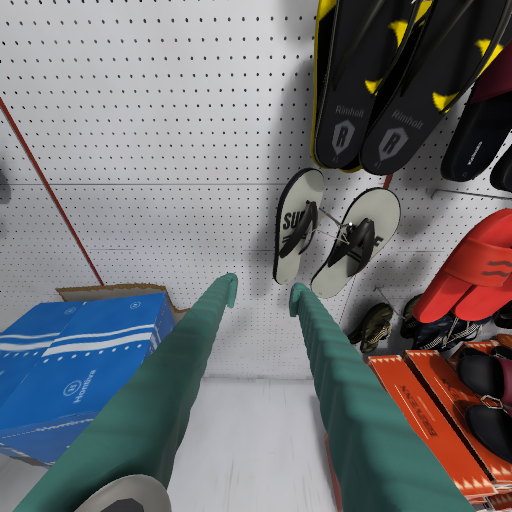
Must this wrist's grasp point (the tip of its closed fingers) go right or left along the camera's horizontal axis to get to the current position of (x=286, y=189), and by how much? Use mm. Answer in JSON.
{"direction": "right", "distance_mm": 42}

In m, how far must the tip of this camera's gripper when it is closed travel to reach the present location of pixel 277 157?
0.345

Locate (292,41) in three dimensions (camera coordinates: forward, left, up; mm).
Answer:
(360, -69, 406)

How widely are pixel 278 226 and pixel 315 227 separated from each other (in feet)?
0.235

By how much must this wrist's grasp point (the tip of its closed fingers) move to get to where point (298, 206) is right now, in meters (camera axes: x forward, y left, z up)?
(0.060, -0.068, 0.152)

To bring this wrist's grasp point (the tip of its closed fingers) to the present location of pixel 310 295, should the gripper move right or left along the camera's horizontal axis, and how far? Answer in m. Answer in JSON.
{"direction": "right", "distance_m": 0.061}

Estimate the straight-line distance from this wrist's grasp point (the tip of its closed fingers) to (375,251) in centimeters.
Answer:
24.3

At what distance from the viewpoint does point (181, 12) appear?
1.128ft

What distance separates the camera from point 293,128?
1.417ft

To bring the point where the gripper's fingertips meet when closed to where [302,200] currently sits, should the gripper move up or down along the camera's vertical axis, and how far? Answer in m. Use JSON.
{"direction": "up", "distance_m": 0.162}

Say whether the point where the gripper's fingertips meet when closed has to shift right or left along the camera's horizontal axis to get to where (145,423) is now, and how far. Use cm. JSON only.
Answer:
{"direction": "left", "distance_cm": 4.3}

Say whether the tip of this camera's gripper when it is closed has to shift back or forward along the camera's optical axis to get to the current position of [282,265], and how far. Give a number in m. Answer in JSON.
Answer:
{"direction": "forward", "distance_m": 0.124}

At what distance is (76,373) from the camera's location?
0.414 meters

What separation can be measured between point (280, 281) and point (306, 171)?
0.785ft

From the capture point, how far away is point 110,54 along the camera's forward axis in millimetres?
375

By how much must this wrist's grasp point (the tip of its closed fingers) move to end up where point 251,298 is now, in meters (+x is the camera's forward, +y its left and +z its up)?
(0.416, 0.028, -0.101)

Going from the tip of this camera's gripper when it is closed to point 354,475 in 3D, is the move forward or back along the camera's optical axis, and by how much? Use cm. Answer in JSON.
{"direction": "back", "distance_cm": 23.9}

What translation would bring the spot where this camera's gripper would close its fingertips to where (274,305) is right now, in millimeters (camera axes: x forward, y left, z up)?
(433, -60, -131)

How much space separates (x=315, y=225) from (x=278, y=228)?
0.071 metres

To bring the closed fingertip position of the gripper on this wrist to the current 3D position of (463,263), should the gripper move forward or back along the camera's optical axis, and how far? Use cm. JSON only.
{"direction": "forward", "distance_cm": 4.6}
